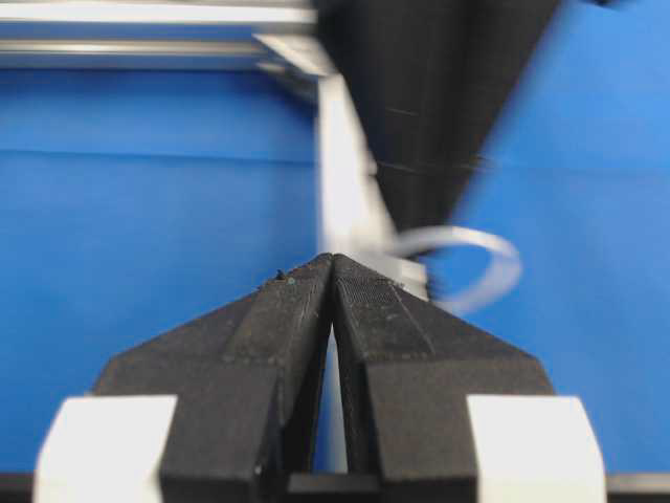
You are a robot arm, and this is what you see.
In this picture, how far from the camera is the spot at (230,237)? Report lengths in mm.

Approx. 264 millimetres.

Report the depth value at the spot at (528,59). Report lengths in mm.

Approx. 155 millimetres.

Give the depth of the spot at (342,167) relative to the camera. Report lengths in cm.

Approx. 26.4 centimetres.

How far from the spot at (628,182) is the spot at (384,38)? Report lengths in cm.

Approx. 19.2 centimetres.

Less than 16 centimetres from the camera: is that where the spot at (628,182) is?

No.

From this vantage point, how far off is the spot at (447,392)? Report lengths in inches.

Approx. 2.8 inches.

